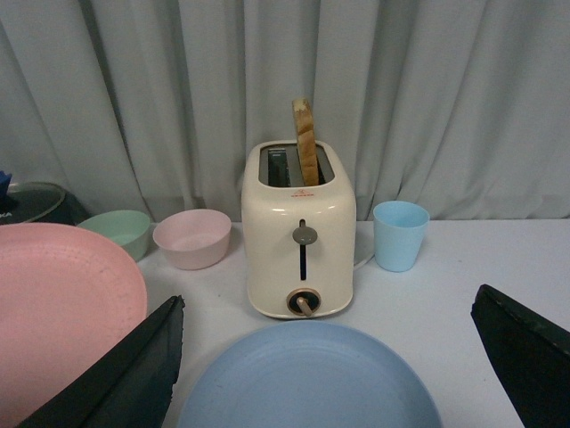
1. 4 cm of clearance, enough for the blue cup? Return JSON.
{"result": false}
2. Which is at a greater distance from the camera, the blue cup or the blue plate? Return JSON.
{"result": "blue cup"}
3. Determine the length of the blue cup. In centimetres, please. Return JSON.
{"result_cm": 10.0}
